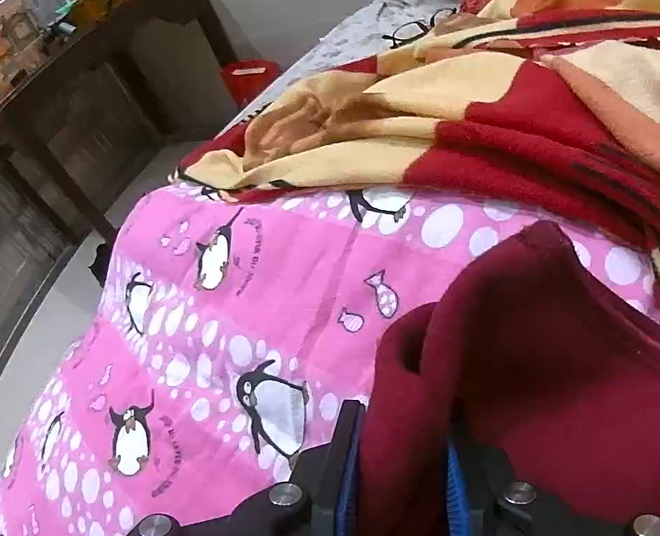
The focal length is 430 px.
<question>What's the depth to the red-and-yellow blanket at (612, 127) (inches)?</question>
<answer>6.5</answer>
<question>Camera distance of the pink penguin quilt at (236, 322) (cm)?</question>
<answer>23.6</answer>
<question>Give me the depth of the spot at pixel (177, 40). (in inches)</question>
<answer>62.0</answer>
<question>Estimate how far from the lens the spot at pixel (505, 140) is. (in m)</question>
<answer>0.182</answer>
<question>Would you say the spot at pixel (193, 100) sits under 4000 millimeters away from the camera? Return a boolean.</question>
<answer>True</answer>
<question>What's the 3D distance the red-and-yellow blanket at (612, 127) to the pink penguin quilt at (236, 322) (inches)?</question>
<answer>8.7</answer>
